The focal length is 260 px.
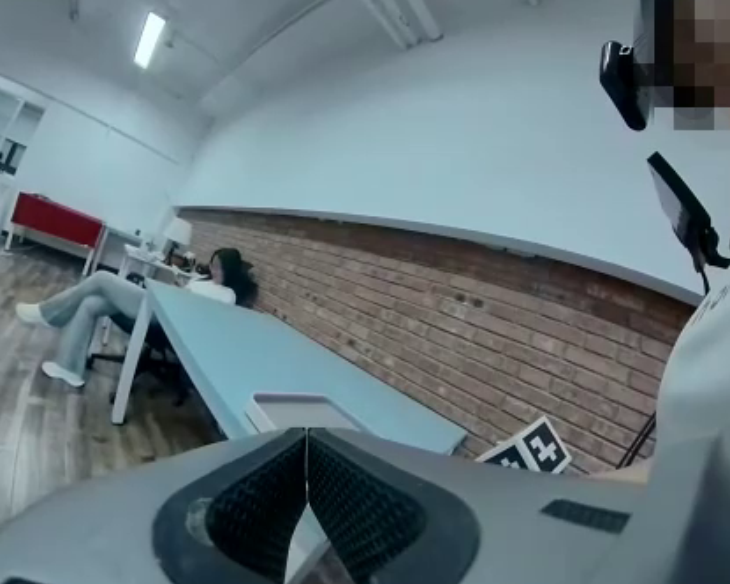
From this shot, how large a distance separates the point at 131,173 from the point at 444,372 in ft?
14.83

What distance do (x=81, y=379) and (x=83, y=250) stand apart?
2618 millimetres

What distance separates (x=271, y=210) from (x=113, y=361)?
151.8 centimetres

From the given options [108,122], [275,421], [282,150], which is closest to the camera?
[275,421]

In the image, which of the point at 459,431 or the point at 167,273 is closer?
the point at 459,431

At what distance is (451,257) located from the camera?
3.841ft

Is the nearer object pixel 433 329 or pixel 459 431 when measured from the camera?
pixel 459 431

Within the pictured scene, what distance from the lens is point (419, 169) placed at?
3.960 feet

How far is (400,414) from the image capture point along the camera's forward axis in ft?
2.64

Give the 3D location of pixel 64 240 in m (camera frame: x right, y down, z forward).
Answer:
(-3.588, -0.701, 1.923)

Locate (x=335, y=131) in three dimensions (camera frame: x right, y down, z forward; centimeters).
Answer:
(-15.9, -107.9, 163.1)

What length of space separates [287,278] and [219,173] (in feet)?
6.36

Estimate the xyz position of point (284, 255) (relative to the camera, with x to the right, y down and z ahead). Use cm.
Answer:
(-54.0, -25.0, 173.1)

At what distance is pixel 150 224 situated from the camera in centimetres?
309.8

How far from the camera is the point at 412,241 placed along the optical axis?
1286mm

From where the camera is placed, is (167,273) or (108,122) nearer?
(167,273)

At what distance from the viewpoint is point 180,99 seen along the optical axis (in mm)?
3020

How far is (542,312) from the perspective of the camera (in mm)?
934

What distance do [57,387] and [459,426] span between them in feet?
6.15

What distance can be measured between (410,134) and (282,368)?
4.184 feet

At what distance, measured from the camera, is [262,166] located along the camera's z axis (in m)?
2.02

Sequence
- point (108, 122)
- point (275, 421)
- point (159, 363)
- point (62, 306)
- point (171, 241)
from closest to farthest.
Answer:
1. point (275, 421)
2. point (62, 306)
3. point (159, 363)
4. point (171, 241)
5. point (108, 122)

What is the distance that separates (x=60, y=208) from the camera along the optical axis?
71.13 inches
